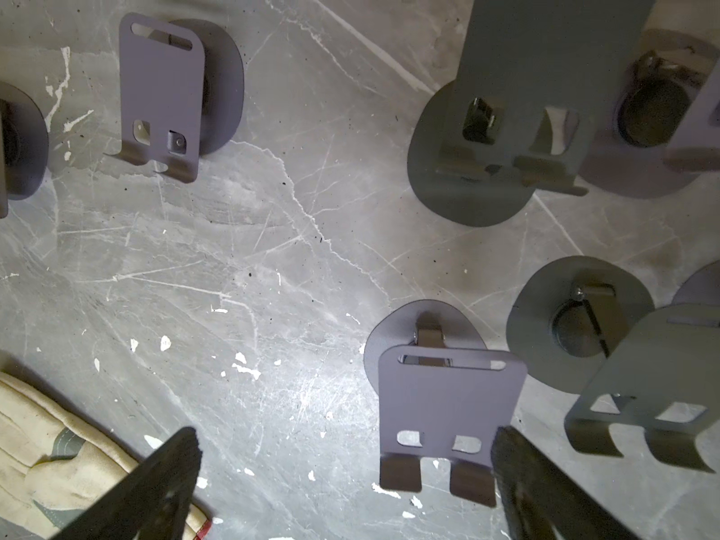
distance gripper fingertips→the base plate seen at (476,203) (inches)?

6 in.

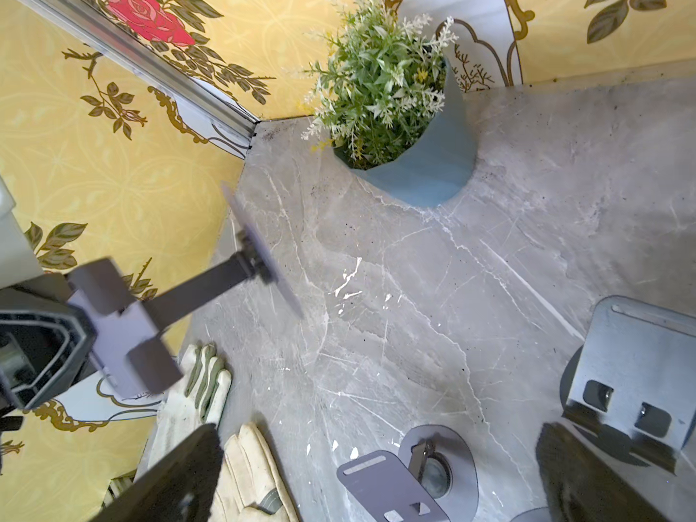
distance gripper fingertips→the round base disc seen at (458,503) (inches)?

11 in.

